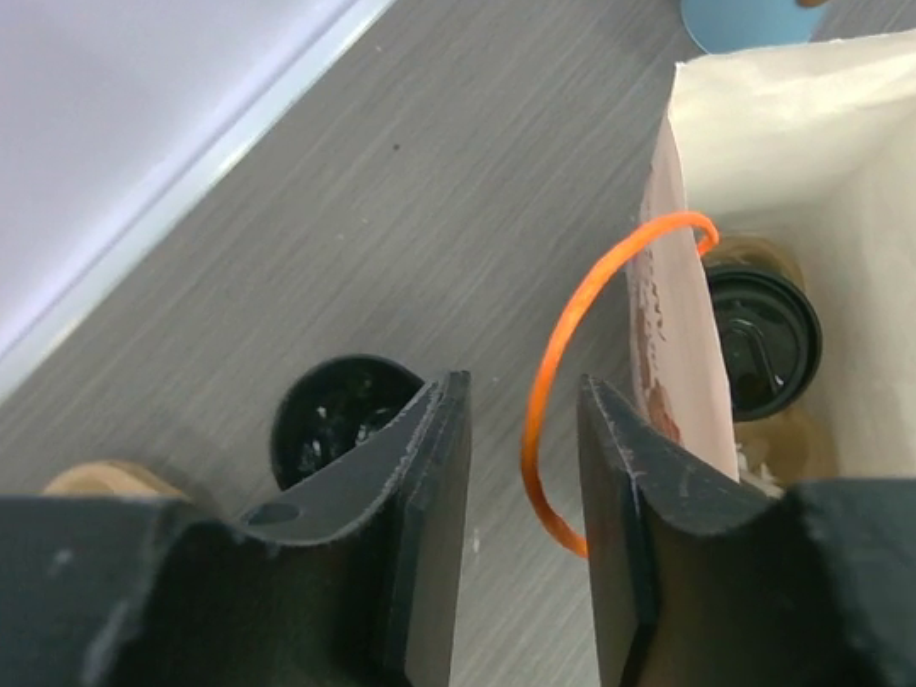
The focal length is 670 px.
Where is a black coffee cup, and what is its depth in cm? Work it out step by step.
Location: (767, 323)
Edge pixels: (757, 270), (784, 408)
Size in the image = √((784 - 757)² + (408 - 270)²) = 141 px
Physical size ≈ 7.4 cm
Distance from the camera = focal length × physical size / size in the image = 670 × 7.4 / 141 = 35.2 cm
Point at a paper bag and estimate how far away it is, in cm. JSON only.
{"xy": [906, 162], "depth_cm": 29.0}
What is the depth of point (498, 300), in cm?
48.4
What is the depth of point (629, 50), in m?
0.526
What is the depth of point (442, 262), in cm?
49.2
